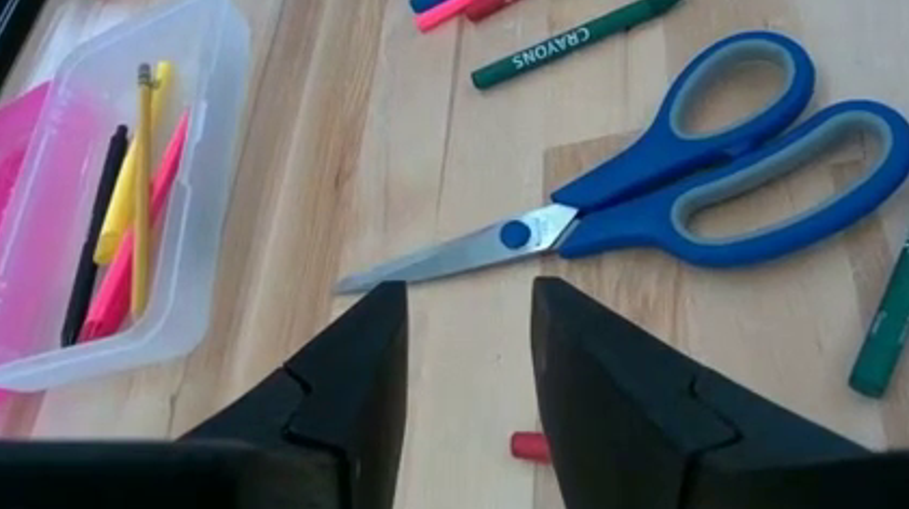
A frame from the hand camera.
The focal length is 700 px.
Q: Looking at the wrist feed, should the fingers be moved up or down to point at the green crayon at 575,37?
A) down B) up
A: B
